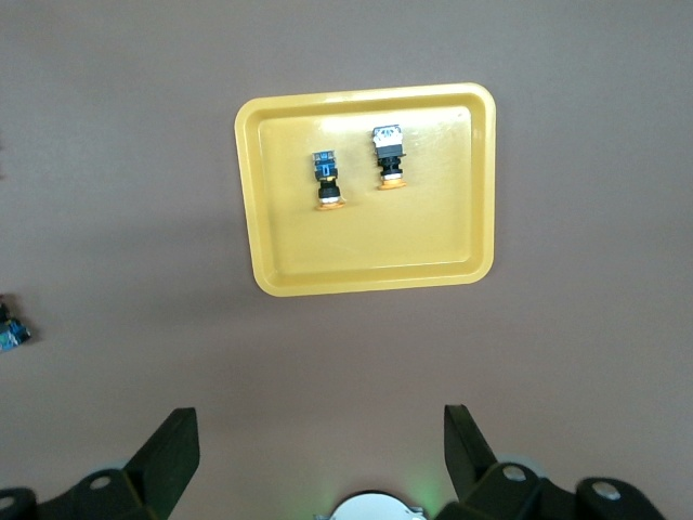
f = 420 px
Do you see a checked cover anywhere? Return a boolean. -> false
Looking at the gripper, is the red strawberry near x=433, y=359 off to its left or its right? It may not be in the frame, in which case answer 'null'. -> null
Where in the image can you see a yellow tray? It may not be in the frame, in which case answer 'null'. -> x=282, y=233
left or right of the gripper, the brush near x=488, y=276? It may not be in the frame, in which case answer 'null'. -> null
